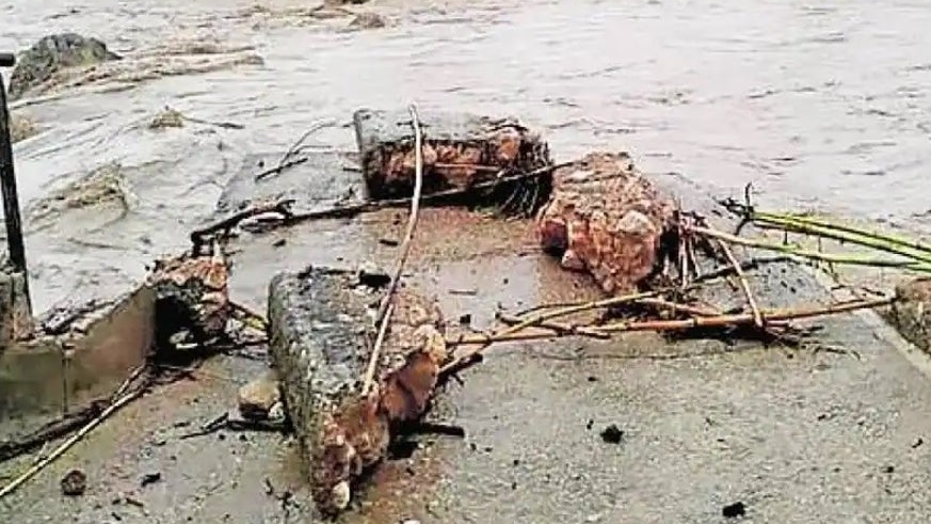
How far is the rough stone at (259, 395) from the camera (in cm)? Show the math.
Endpoints: (263, 373), (263, 419)
Real size ~ 16.6 cm
Apparent size = 419 - 373 = 46 px
Focal length ~ 1300 px
Depth = focal length * real size / apparent size = 1300 * 16.6 / 46 = 469.1 cm
